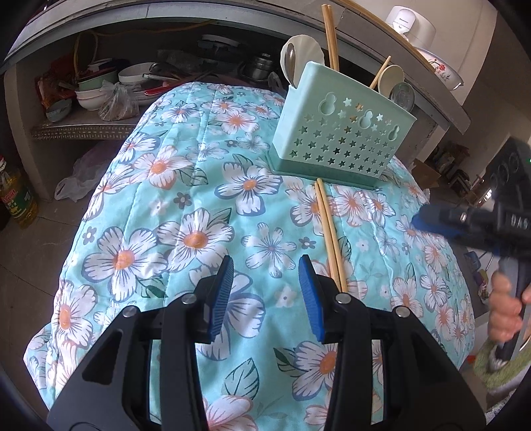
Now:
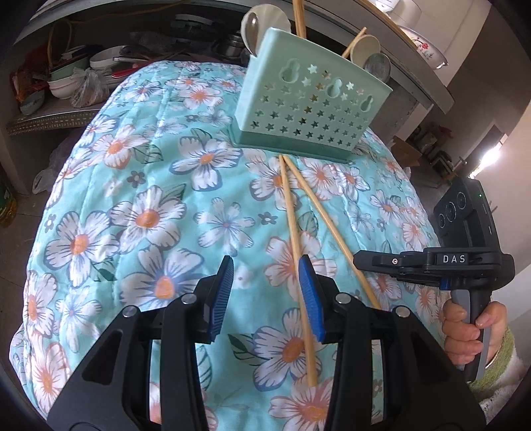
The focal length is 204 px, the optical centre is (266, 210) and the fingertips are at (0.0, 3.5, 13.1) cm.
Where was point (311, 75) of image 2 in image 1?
[346, 107]
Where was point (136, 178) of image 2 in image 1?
[182, 200]
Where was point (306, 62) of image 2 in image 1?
[341, 95]
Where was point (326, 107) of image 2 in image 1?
[358, 138]
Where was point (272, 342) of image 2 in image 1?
[311, 356]
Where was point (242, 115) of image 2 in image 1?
[281, 143]
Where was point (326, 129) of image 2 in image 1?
[357, 158]
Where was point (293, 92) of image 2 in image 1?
[330, 124]
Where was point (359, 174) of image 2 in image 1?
[386, 201]
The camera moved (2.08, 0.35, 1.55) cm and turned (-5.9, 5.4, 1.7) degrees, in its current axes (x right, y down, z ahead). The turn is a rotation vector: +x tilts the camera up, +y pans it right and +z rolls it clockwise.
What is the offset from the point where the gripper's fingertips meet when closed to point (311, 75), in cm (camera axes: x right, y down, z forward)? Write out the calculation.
Match in image 1: (346, 107)
Lens distortion: too large to triangulate
Depth by eye: about 17.5 cm
Right of the camera: about 4.7 cm
Down from the camera: about -14.2 cm
From the fingertips = (right, down, depth) - fingertips = (4.7, -14.2, 17.5) - (0.0, 3.5, 13.1) = (4.7, -17.7, 4.4) cm
Between the fingers? no
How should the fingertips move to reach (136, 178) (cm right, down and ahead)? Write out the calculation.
Match in image 1: (182, 200)
Lens distortion: too large to triangulate
Depth by eye: about 15.3 cm
Right of the camera: about -11.6 cm
Down from the camera: about -2.8 cm
From the fingertips = (right, down, depth) - fingertips = (-11.6, -2.8, 15.3) - (0.0, 3.5, 13.1) = (-11.6, -6.3, 2.2) cm
Between the fingers? no
